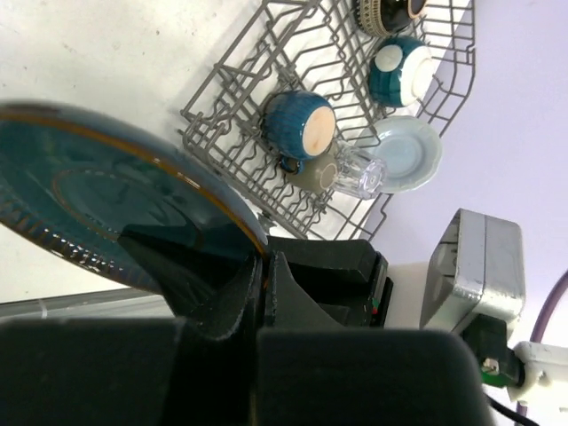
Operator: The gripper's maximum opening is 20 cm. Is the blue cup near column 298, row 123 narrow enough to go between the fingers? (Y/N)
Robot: Y
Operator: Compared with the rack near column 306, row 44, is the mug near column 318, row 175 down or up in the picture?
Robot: Down
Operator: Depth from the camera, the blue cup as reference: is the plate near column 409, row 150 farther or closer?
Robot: Farther
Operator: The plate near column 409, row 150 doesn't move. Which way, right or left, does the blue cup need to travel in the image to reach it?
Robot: Right
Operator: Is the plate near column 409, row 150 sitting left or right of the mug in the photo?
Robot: Right
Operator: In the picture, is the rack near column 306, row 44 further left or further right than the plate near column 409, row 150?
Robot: Left
